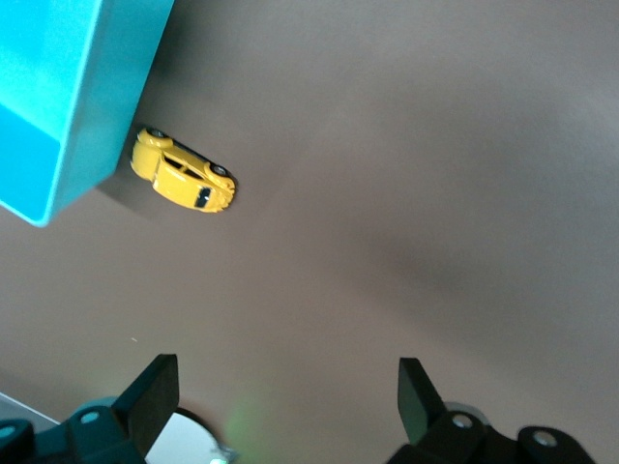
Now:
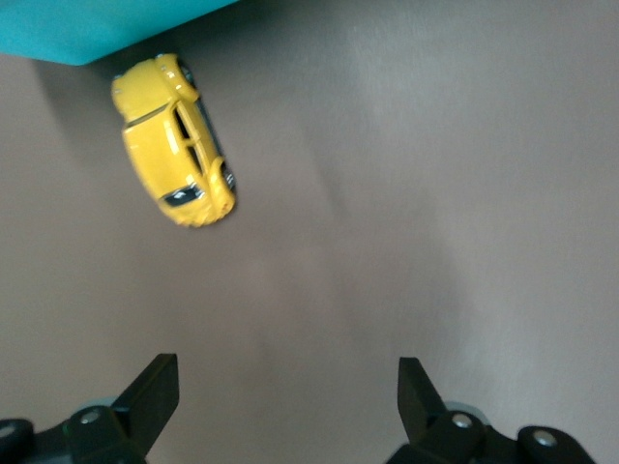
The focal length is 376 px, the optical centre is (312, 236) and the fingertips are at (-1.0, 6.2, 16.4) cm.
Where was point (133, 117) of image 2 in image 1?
[152, 177]
